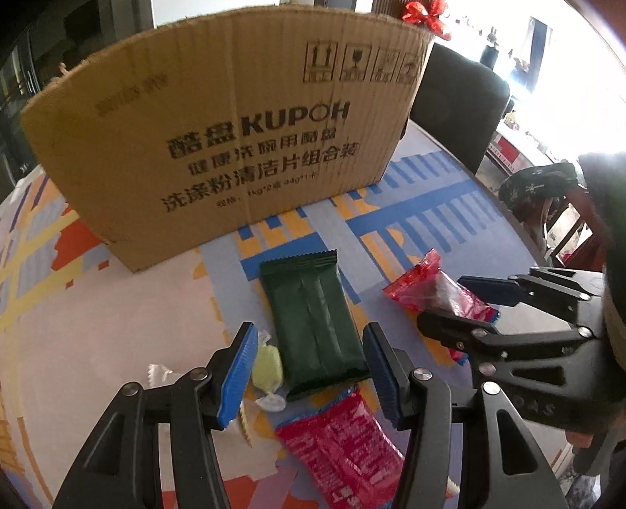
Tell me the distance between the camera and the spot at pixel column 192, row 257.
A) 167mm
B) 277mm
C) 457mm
A) 167mm
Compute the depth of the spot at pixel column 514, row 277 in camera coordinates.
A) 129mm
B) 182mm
A) 129mm
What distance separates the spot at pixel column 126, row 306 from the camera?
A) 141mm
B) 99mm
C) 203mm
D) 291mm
A) 141mm
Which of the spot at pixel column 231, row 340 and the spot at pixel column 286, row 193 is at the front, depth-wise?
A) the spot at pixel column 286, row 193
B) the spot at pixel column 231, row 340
B) the spot at pixel column 231, row 340
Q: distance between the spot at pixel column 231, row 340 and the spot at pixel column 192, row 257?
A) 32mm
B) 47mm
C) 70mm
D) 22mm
C) 70mm
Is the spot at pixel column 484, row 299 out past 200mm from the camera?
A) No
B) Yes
A) No
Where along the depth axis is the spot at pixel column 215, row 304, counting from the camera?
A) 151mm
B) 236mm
A) 151mm
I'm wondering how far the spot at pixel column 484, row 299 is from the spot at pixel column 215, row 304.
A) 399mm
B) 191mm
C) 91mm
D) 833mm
B) 191mm
